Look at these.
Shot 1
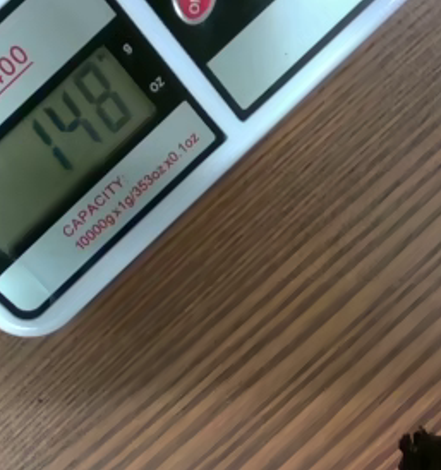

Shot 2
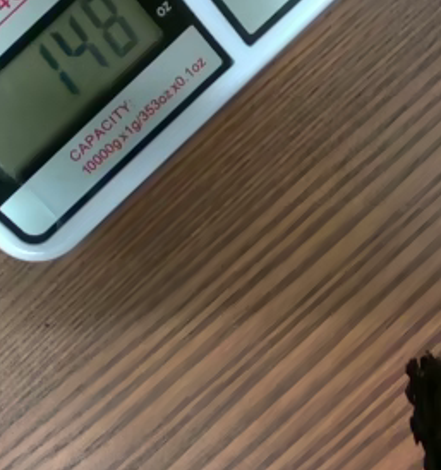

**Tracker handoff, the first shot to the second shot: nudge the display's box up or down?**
Up.

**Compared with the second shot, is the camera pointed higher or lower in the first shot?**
Higher.

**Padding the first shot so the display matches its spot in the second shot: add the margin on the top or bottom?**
Bottom.

